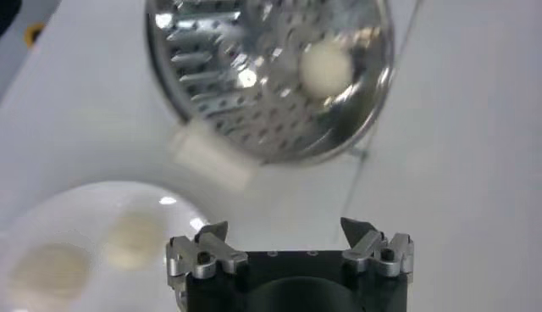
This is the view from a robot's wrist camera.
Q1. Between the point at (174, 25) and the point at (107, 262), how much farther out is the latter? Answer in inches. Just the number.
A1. 4.1

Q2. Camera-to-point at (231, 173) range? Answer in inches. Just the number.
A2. 11.7

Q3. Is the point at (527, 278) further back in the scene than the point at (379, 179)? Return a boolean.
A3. True

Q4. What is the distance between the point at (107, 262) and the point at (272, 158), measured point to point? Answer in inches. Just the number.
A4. 12.0

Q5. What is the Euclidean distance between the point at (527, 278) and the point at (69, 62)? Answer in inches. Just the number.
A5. 47.9

